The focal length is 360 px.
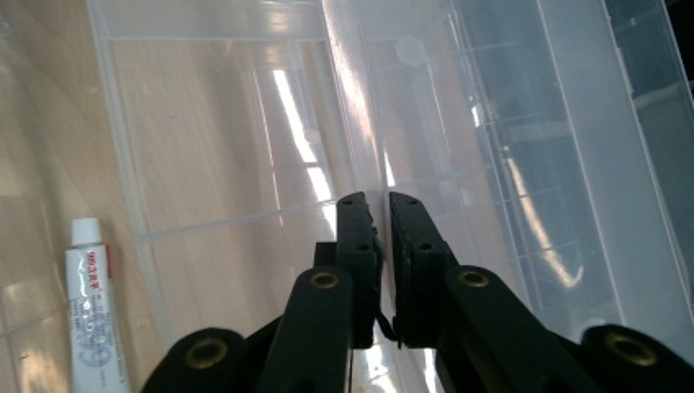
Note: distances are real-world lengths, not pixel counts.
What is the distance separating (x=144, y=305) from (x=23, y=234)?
0.083m

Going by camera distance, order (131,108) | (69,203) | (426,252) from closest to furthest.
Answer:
(426,252) < (69,203) < (131,108)

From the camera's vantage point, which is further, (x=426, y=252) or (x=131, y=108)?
(x=131, y=108)

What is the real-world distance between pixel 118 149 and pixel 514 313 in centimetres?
26.5

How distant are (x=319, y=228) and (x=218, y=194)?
0.273 ft

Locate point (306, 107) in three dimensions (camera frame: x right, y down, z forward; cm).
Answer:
(-3.3, -7.5, 30.1)

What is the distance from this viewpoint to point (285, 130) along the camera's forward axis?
292mm

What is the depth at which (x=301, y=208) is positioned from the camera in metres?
0.288

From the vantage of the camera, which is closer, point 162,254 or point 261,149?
point 162,254

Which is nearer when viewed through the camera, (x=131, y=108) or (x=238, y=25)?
(x=131, y=108)

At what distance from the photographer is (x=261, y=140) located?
28.3 cm

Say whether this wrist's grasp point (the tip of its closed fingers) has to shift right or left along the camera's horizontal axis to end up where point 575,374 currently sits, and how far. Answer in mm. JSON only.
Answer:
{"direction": "right", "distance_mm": 23}

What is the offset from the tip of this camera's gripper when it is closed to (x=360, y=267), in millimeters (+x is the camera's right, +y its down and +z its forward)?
(-6, 10, -32)

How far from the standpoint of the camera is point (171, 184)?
0.253 metres

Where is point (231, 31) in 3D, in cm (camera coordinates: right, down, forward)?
(-9.3, -13.3, 28.6)

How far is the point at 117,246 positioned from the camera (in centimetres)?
23.5

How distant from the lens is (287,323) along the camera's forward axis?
2.29 inches

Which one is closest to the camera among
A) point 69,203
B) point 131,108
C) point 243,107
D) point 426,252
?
point 426,252

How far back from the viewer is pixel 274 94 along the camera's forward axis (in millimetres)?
293

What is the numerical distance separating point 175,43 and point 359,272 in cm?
26.6

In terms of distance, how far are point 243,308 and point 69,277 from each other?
0.107 metres

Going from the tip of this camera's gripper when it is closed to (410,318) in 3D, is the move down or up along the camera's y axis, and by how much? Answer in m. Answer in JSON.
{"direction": "down", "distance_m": 0.022}

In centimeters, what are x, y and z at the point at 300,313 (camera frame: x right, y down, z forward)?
(-0.8, 2.0, 6.1)

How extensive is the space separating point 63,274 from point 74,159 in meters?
0.074

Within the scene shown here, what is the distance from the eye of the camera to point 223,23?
0.934ft

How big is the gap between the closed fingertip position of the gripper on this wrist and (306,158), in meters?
0.192

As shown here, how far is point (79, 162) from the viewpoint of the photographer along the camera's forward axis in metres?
0.233
